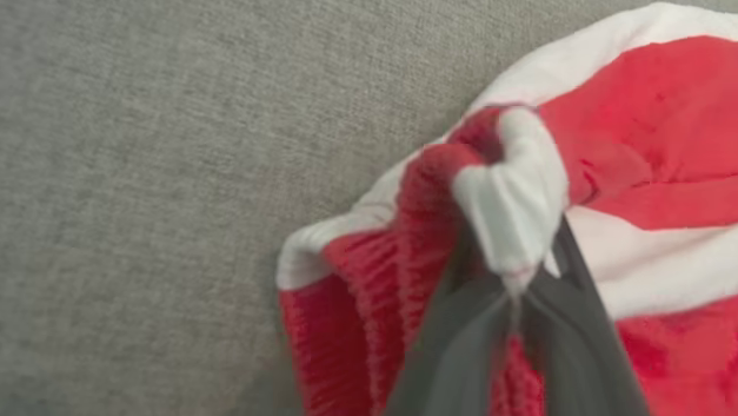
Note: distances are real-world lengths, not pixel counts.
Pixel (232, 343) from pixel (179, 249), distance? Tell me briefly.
About 22 millimeters, straight-line.
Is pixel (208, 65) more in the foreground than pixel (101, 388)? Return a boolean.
False
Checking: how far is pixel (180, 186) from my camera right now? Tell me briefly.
That's 130 millimeters.
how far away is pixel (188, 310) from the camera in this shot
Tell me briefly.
It's 125 millimeters away.
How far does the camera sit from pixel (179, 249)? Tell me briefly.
About 127 millimeters from the camera.
